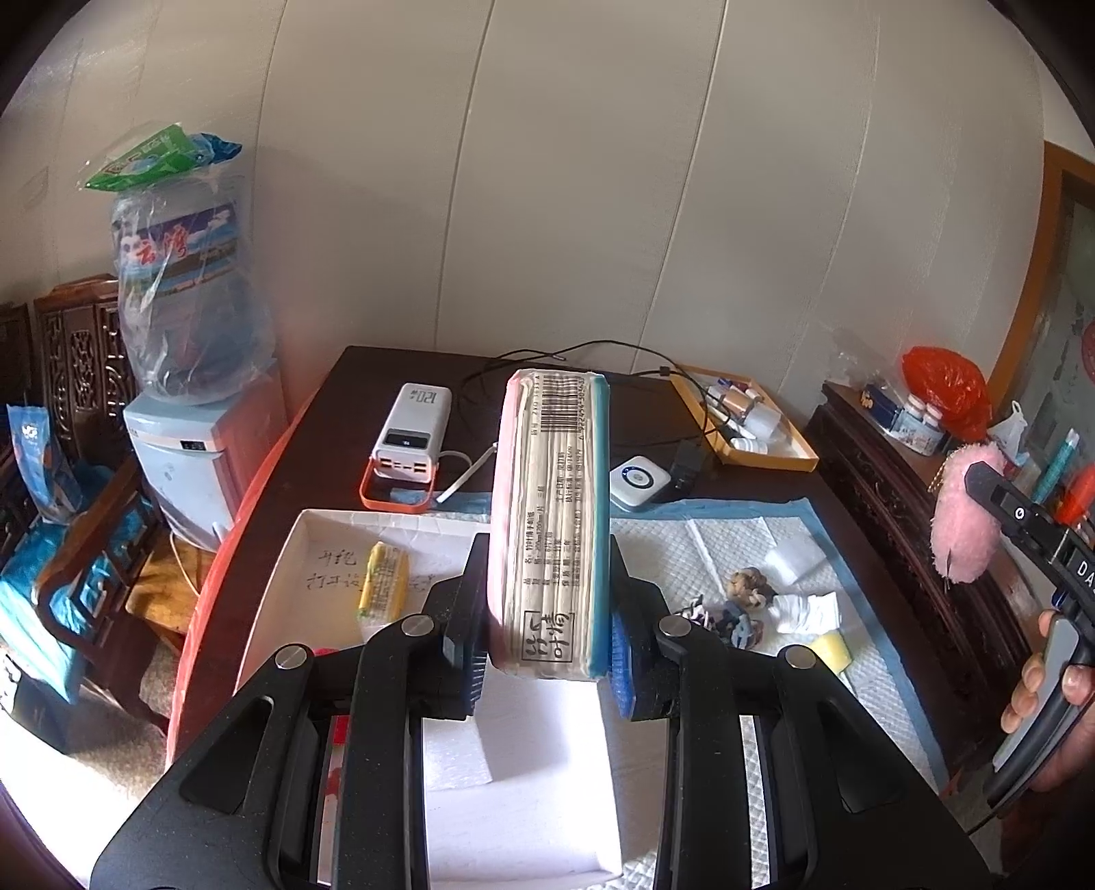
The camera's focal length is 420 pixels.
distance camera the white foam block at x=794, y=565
The white foam block at x=794, y=565 sits about 42.3 centimeters away.
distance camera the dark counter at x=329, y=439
The dark counter at x=329, y=439 sits about 48.9 centimeters away.
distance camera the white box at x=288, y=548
The white box at x=288, y=548 sits about 30.7 centimeters away.
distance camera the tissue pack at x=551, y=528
The tissue pack at x=551, y=528 sits about 9.1 centimeters away.
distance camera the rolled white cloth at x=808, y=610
The rolled white cloth at x=808, y=610 sits about 36.2 centimeters away.
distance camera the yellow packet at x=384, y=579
The yellow packet at x=384, y=579 sits about 29.2 centimeters away.
